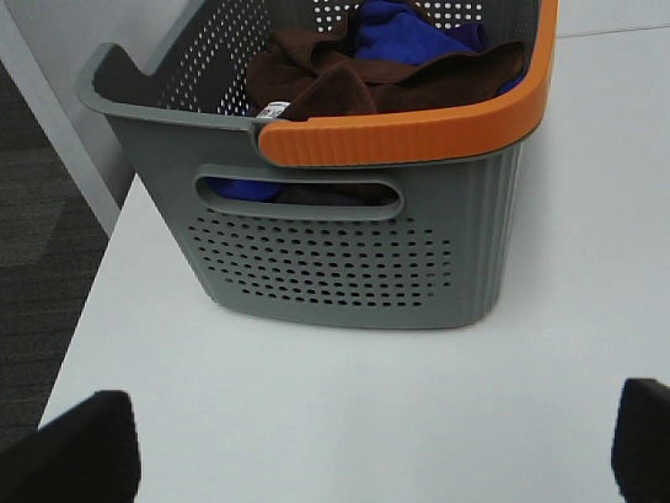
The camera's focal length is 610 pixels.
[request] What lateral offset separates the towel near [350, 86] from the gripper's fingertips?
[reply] 1.1cm to the left
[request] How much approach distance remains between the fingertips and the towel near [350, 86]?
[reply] roughly 39.0cm
